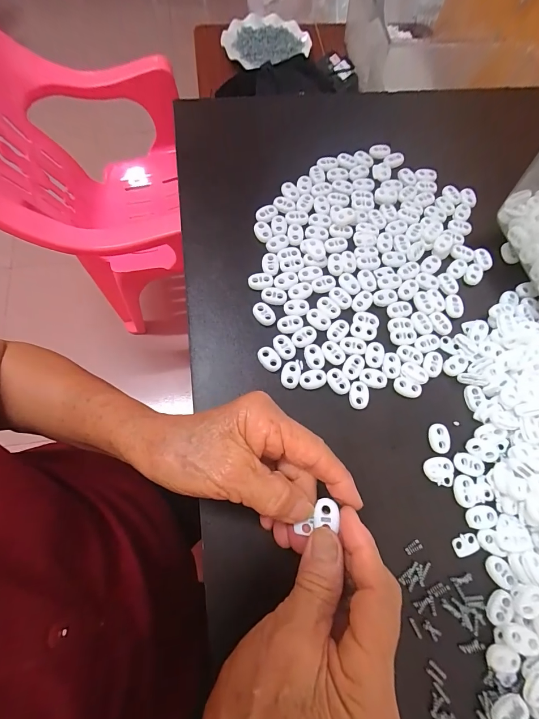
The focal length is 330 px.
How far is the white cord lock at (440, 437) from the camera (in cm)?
26.1
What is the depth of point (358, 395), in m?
0.267
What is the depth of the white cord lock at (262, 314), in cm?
28.9
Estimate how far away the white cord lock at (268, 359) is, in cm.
27.5
